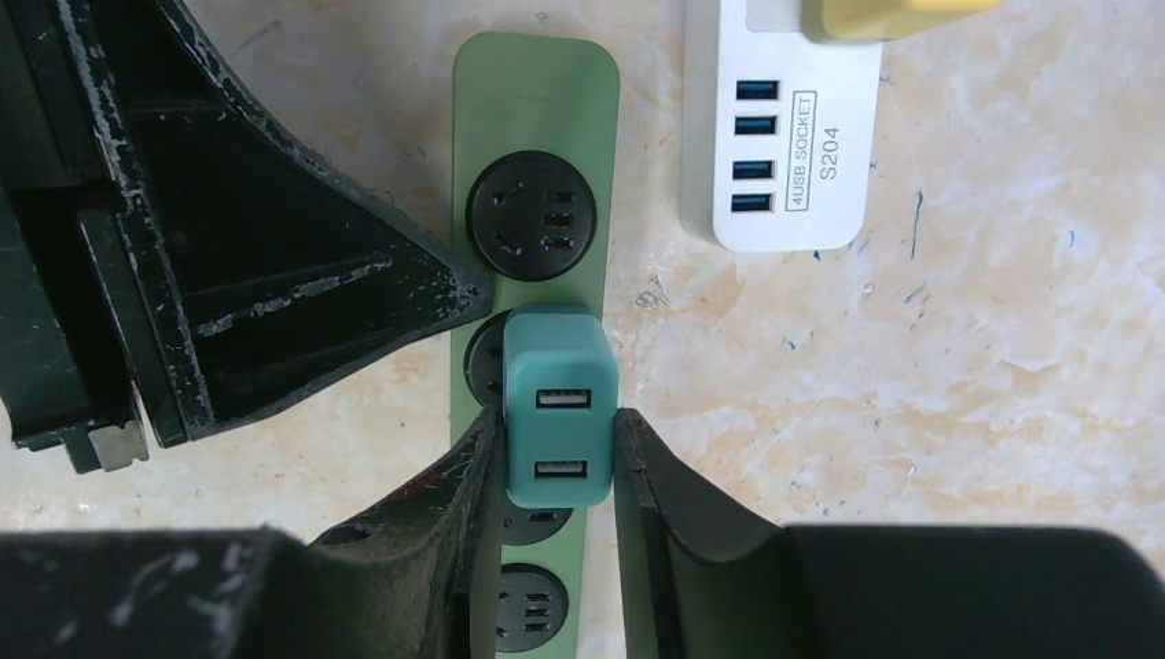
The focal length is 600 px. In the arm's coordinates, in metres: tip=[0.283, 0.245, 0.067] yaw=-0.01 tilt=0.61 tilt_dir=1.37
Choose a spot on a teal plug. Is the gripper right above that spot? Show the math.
Teal plug: at (557, 378)
Where the gripper would land: (566, 415)
Offset right in the image: about -0.003 m
Offset up in the image: about 0.014 m
Image right, in the arm's axes = (cos(yaw), sin(yaw)) = (cos(-0.01), sin(-0.01)) = (1.000, -0.010)
Image up, in the arm's axes = (-sin(yaw), cos(yaw)) = (0.010, 1.000)
Move = offset right * image right + offset up * image up = -0.003 * (1.000, -0.010) + 0.014 * (0.010, 1.000) = (-0.003, 0.014) m
Target = tip + move = (0.283, 0.245) + (-0.003, 0.014) = (0.280, 0.259) m
Distance to move = sqrt((-0.003)^2 + 0.014^2) = 0.014 m
Lined up (within 0.02 m)? 0.014 < 0.02, so yes
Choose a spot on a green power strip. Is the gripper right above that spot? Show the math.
Green power strip: at (536, 111)
Where the gripper would land: (566, 415)
Offset right in the image: about -0.005 m
Offset up in the image: about 0.074 m
Image right, in the arm's axes = (cos(yaw), sin(yaw)) = (cos(-0.01), sin(-0.01)) = (1.000, -0.010)
Image up, in the arm's axes = (-sin(yaw), cos(yaw)) = (0.010, 1.000)
Move = offset right * image right + offset up * image up = -0.005 * (1.000, -0.010) + 0.074 * (0.010, 1.000) = (-0.004, 0.074) m
Target = tip + move = (0.283, 0.245) + (-0.004, 0.074) = (0.279, 0.319) m
Distance to move = sqrt((-0.004)^2 + 0.074^2) = 0.074 m
Lined up (within 0.02 m)? 0.074 >= 0.02, so no
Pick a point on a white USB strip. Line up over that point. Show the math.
White USB strip: at (776, 137)
Where the gripper would land: (566, 415)
Offset right in the image: about 0.064 m
Offset up in the image: about 0.068 m
Image right, in the arm's axes = (cos(yaw), sin(yaw)) = (cos(-0.01), sin(-0.01)) = (1.000, -0.010)
Image up, in the arm's axes = (-sin(yaw), cos(yaw)) = (0.010, 1.000)
Move = offset right * image right + offset up * image up = 0.064 * (1.000, -0.010) + 0.068 * (0.010, 1.000) = (0.065, 0.067) m
Target = tip + move = (0.283, 0.245) + (0.065, 0.067) = (0.348, 0.312) m
Distance to move = sqrt(0.065^2 + 0.067^2) = 0.093 m
Lined up before the move (within 0.02 m)? 0.093 >= 0.02, so no
